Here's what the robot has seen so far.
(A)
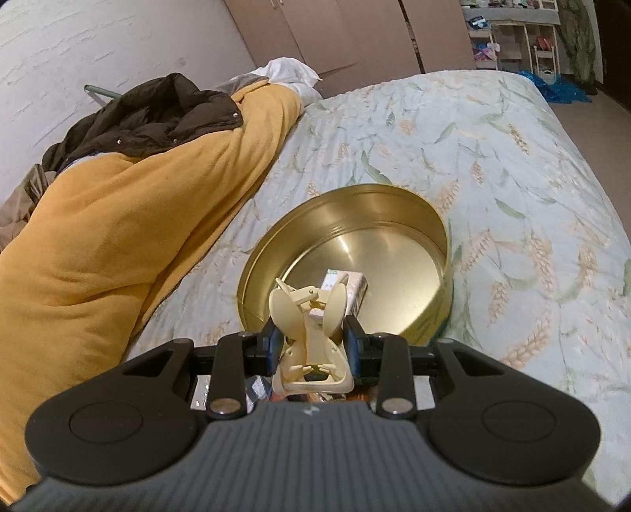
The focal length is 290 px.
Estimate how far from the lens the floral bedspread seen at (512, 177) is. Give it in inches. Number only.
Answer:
14.9
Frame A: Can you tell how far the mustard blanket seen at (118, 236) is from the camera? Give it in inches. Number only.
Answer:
17.6
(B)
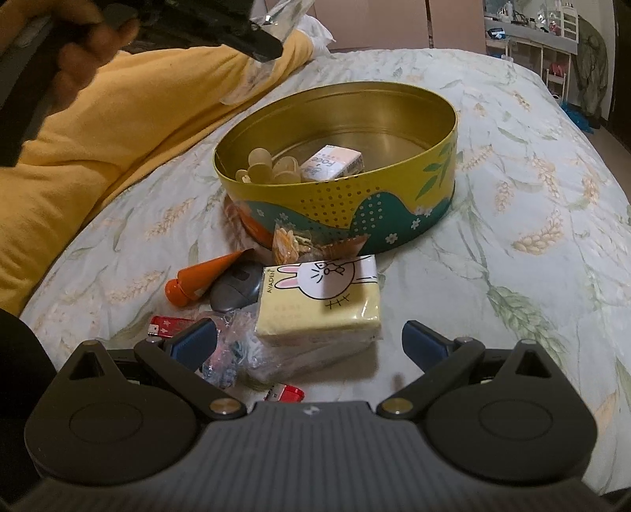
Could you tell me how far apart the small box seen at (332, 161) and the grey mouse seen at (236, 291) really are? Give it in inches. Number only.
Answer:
6.8
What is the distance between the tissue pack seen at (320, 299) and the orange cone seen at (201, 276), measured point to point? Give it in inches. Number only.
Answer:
4.5
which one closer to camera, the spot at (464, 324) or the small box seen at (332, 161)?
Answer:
spot at (464, 324)
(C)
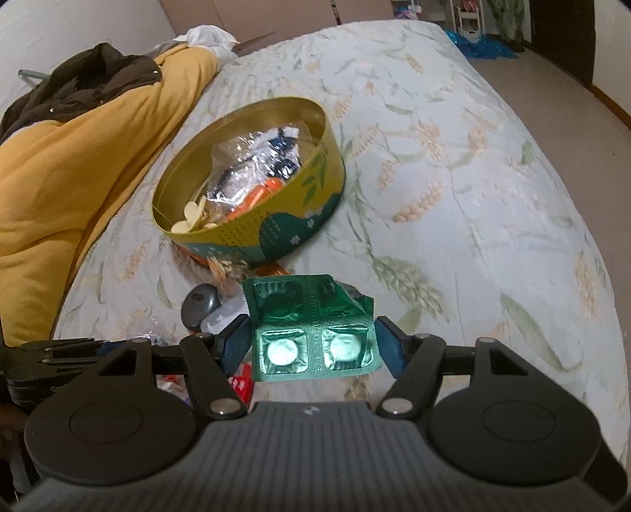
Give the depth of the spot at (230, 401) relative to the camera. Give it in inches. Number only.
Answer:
2.3
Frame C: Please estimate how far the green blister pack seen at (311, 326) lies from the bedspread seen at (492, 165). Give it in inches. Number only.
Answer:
12.0
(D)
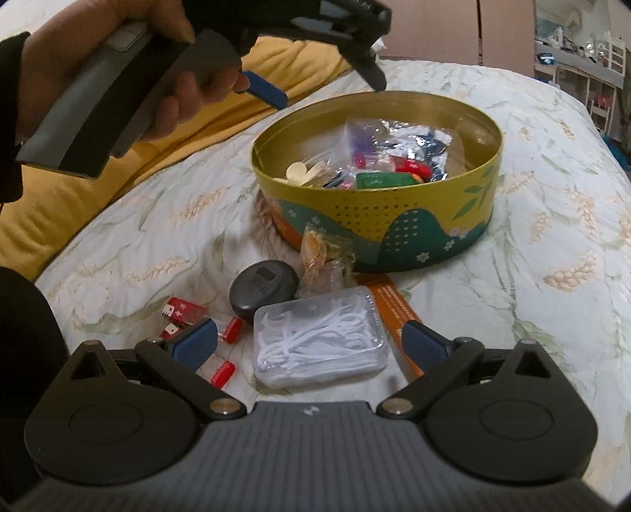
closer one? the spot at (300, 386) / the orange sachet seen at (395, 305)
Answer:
spot at (300, 386)
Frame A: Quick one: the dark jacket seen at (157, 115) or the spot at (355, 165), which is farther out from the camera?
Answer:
dark jacket seen at (157, 115)
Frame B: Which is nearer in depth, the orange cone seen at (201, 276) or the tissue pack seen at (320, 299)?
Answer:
tissue pack
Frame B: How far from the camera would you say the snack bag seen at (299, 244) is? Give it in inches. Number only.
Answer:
8.4
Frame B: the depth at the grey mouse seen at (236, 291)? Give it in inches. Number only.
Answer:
8.9
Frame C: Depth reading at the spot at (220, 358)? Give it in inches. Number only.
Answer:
3.5
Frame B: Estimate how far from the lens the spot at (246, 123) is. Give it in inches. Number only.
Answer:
11.8
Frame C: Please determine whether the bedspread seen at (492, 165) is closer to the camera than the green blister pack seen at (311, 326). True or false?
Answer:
False
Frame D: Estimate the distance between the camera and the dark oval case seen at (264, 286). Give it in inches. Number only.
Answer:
8.8
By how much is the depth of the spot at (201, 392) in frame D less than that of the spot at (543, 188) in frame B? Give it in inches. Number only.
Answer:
7.2
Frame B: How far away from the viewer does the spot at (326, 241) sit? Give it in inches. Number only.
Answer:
9.4
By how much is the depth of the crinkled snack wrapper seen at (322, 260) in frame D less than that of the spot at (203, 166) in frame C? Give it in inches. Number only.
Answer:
8.8
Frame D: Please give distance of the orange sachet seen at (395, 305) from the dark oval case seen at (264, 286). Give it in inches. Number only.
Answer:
3.9
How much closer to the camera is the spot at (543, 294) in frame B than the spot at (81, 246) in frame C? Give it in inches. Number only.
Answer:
12.0
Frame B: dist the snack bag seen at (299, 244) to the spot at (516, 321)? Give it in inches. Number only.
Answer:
6.6
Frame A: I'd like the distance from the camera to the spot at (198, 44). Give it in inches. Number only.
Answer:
58.6
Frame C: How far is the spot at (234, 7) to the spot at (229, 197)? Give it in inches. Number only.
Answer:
89.9
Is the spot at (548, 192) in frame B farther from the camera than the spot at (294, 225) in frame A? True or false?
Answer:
False
